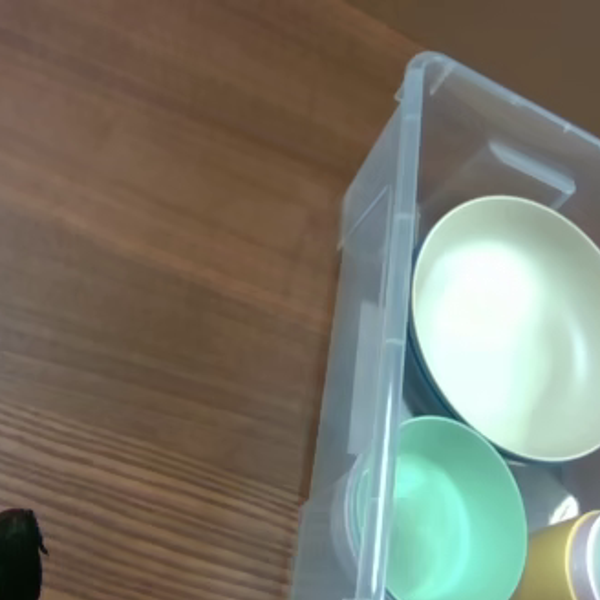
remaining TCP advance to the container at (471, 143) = 40.9 cm
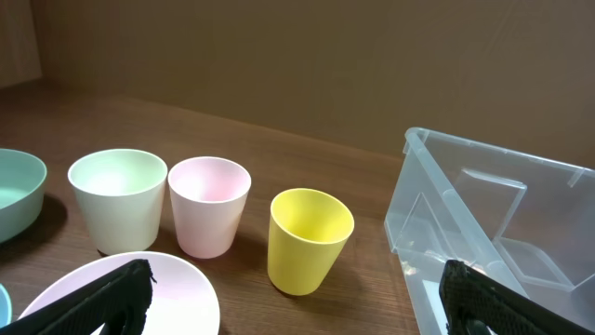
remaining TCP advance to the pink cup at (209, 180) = 21.2 cm
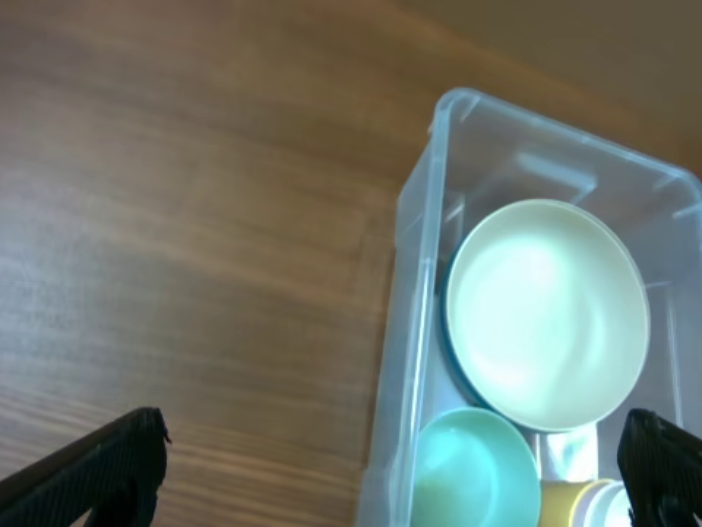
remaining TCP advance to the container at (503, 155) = 36.1 cm
